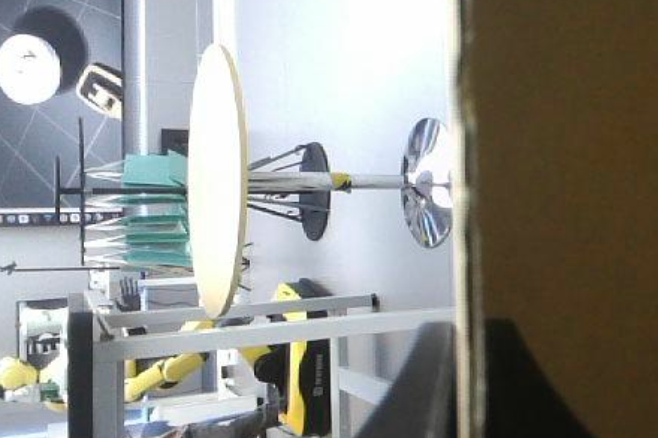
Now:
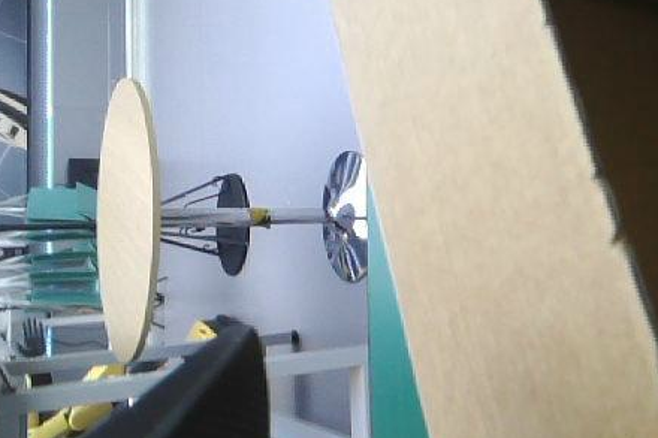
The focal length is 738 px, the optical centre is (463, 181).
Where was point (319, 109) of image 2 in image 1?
[398, 76]
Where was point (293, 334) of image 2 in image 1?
[373, 297]
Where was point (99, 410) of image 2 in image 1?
[191, 362]
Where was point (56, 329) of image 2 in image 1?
[150, 290]
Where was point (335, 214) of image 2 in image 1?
[414, 180]
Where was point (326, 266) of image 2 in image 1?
[405, 232]
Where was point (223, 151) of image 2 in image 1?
[306, 126]
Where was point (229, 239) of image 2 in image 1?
[311, 206]
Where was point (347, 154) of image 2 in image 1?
[426, 121]
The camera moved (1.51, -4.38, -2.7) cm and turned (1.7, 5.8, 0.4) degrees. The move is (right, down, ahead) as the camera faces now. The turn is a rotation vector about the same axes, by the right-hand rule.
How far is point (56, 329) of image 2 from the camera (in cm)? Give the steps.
Same point in image 1: (150, 290)
Lens distortion: small
Corrected for the turn = (150, 290) rotated by (-1.7, -5.8, -0.4) degrees = (57, 321)
Parallax in y = 321 − 329 = -8 px, too small to triangulate
Depth ≈ 340.9 cm
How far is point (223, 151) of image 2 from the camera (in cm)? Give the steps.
Same point in image 1: (306, 126)
Lens distortion: small
Corrected for the turn = (306, 126) rotated by (-1.7, -5.8, -0.4) degrees = (226, 148)
Parallax in x = 226 − 223 = 3 px, too small to triangulate
Depth ≈ 357.7 cm
